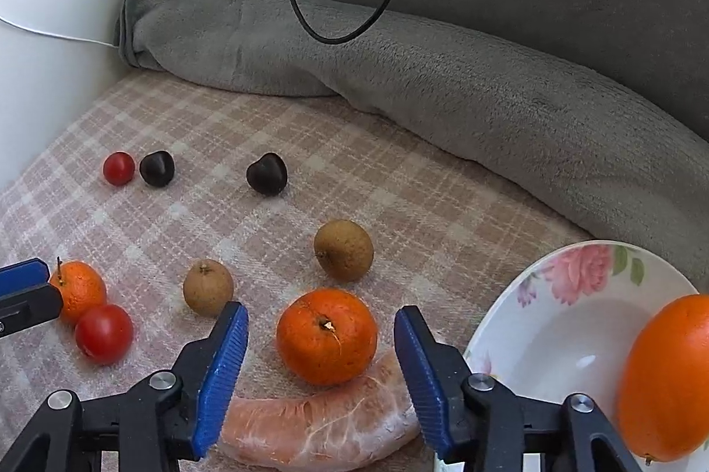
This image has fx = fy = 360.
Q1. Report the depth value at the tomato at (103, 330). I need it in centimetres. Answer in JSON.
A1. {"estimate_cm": 14.6}

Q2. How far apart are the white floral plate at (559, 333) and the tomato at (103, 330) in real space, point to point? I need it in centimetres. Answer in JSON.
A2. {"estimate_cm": 21.4}

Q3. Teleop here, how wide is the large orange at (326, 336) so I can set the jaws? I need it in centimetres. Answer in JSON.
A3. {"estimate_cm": 3.9}

